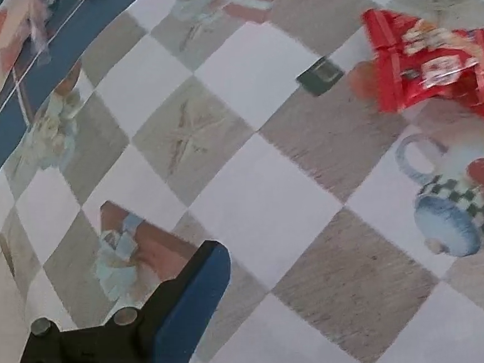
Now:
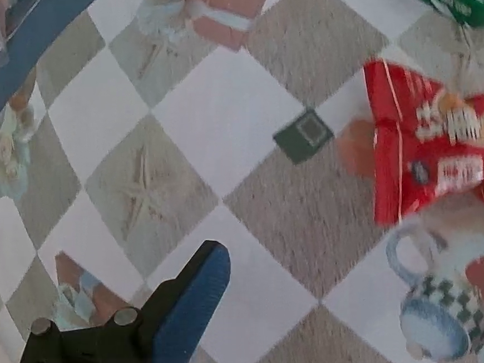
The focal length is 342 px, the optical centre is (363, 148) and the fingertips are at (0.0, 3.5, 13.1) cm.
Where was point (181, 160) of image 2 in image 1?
[221, 105]
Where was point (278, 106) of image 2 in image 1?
[298, 58]
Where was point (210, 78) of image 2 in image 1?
[241, 44]
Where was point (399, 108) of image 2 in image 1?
[390, 37]
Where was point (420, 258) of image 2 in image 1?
[426, 161]
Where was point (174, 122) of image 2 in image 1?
[213, 78]
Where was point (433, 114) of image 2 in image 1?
[415, 36]
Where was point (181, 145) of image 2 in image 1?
[220, 94]
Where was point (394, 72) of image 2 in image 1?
[383, 15]
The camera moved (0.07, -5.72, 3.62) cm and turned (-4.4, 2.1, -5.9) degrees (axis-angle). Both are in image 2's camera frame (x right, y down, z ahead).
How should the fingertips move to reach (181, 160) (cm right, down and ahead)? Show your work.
Match in image 1: (221, 105)
Lens distortion: too large to triangulate
Estimated depth ~ 15.6 cm
Right of the camera ~ -9.2 cm
Down from the camera ~ 0.6 cm
From the fingertips = (right, down, depth) - fingertips = (-9.2, 0.6, 15.6) - (0.0, 3.5, 13.1) = (-9.2, -2.9, 2.5) cm
Between the fingers? no
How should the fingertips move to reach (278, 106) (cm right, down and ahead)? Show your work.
Match in image 1: (298, 58)
Lens distortion: small
Corrected for the turn = (298, 58) rotated by (4.4, -2.1, 5.9) degrees = (294, 21)
Shift in y = 21 - 106 = -85 px
Pixels from centre = 21 - 148 = -127 px
Depth = (focal length * move down - pixels from centre * move ahead) / shift = (342 * (-5.72) - (-127) * 3.62) / (-85) = (-1956.24 - (-459.74)) / (-85) = -1496.5 / (-85) = 17.6 cm
Right of the camera = (x - centre x) * depth / focal length = (278 - 363) * 17.6 / 342 = -4.4 cm
Down from the camera = (y - centre y) * depth / focal length = (106 - 148) * 17.6 / 342 = -2.2 cm
From the fingertips = (right, down, depth) - fingertips = (-4.4, -2.2, 17.6) - (0.0, 3.5, 13.1) = (-4.4, -5.7, 4.5) cm
Between the fingers? no
